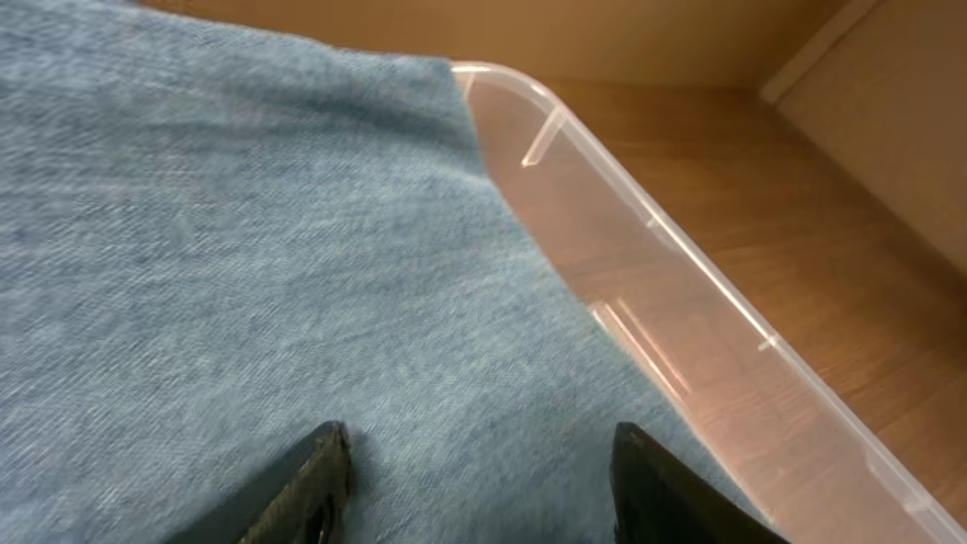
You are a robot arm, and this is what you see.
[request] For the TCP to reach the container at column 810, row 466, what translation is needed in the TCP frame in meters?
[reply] 0.198 right; 0.163 down; 0.144 forward
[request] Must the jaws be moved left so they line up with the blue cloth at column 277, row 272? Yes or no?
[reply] Yes.
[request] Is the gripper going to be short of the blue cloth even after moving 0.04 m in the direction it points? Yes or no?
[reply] No.
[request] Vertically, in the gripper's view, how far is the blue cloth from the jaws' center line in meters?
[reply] 0.025 up
